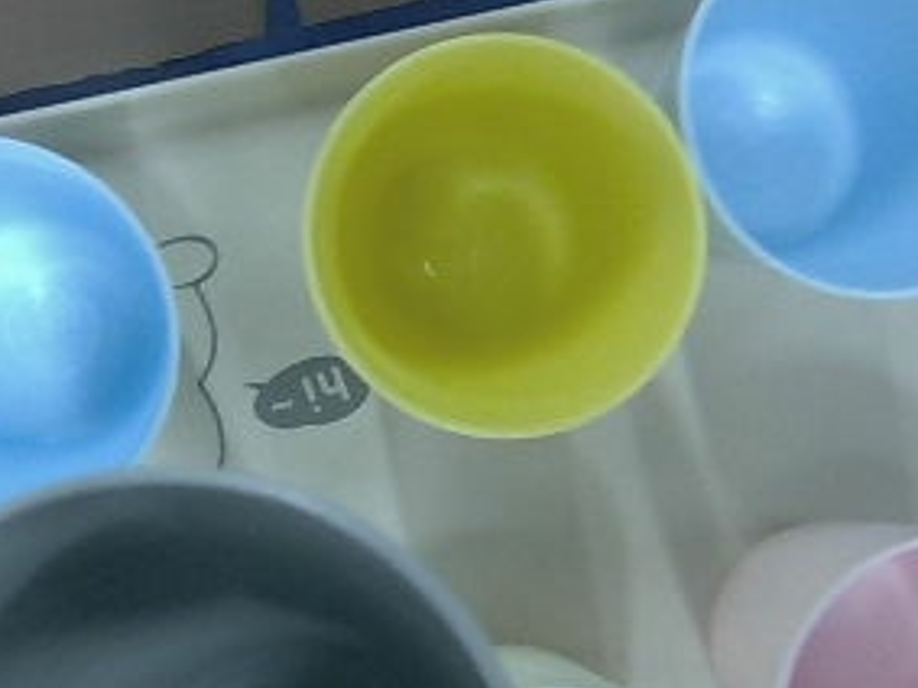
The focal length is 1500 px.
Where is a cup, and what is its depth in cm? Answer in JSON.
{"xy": [504, 202], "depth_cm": 35.4}
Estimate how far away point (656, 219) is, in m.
0.29
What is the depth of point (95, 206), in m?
0.29
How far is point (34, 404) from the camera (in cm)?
35.1
